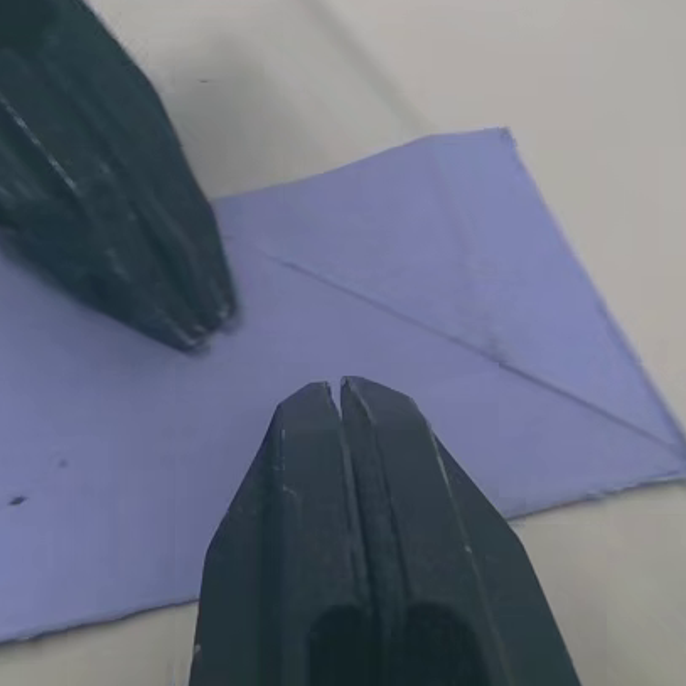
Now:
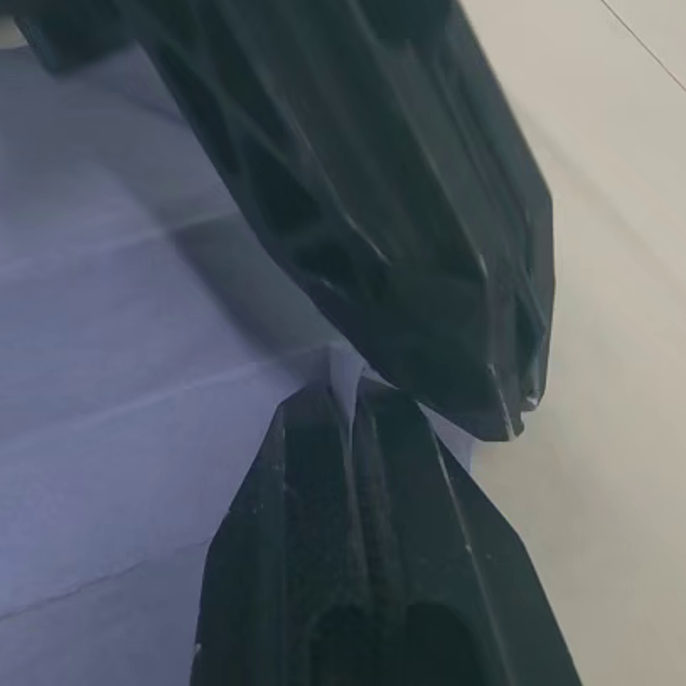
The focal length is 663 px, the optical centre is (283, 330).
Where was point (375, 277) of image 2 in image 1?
moved
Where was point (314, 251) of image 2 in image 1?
moved
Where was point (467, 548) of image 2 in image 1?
on the gripper
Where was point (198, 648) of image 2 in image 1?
on the gripper
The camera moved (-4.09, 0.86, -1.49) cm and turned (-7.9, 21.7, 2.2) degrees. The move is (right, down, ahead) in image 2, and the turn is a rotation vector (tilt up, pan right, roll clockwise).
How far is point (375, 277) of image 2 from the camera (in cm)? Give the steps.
Match in image 1: it moved, so can't triangulate
Estimated depth ≈ 6.9 cm
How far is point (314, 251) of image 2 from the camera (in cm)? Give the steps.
Match in image 1: it moved, so can't triangulate
Estimated depth ≈ 7.4 cm
